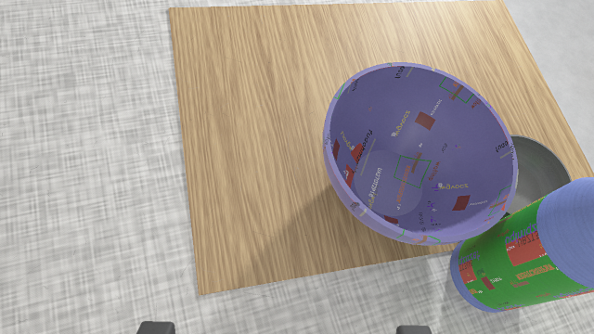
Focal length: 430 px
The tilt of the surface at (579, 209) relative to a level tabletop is 62°.
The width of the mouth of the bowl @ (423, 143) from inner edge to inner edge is 15cm.
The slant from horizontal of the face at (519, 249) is 90°.
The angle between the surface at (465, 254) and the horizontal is 90°.
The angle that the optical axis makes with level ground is 63°.
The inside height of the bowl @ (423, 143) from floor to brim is 8cm.
